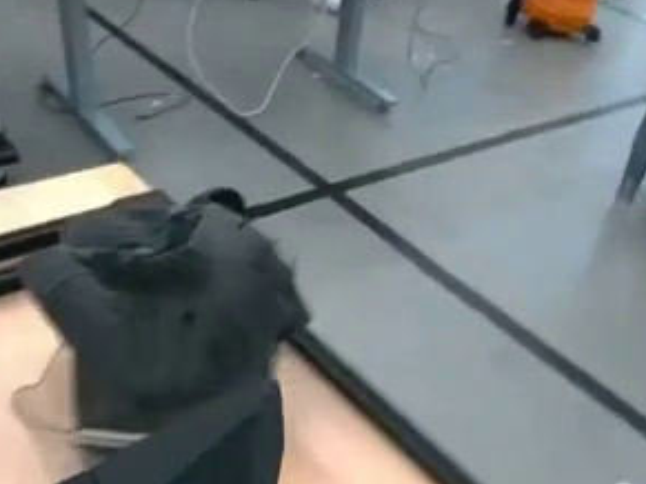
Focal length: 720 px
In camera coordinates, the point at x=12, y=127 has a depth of 270.8 centimetres.
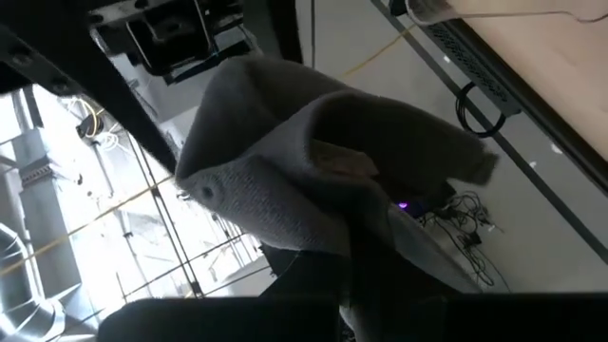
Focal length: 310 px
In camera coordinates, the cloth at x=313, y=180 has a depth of 8.9 centimetres.
